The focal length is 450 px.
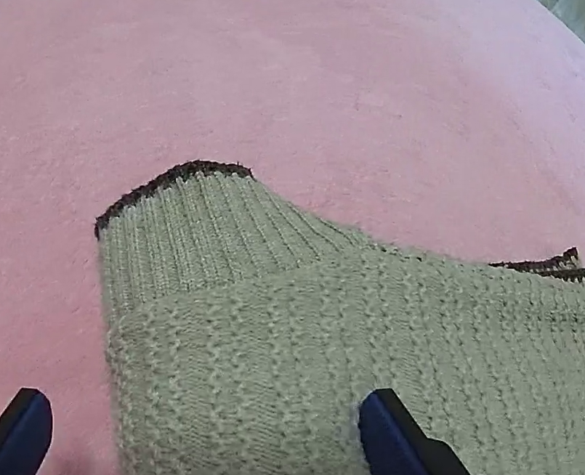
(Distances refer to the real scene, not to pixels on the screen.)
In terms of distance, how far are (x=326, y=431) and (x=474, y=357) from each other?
6.2 centimetres

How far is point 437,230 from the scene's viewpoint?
22.0 centimetres

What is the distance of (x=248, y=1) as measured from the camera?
32.6 centimetres

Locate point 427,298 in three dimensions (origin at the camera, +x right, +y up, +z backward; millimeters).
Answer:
(48, -20, -152)

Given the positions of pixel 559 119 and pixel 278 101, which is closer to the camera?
pixel 278 101

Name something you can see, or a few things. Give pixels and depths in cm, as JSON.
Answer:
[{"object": "beige knitted sweater", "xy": [348, 365], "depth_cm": 13.0}]

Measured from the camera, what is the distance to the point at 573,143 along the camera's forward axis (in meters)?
0.309

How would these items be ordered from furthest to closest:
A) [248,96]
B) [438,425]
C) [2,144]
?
[248,96] → [2,144] → [438,425]

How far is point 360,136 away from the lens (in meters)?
0.248

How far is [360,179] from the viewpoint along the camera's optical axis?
22.8cm

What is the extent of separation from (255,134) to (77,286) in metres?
0.121

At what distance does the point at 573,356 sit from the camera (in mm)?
155

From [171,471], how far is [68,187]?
14.3cm

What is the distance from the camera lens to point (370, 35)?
0.324 metres

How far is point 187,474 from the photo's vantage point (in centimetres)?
10.2

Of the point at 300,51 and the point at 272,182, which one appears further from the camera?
the point at 300,51

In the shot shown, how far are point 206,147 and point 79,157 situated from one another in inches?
2.53

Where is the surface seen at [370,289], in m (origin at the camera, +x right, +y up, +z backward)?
(0.027, -0.017, -0.149)
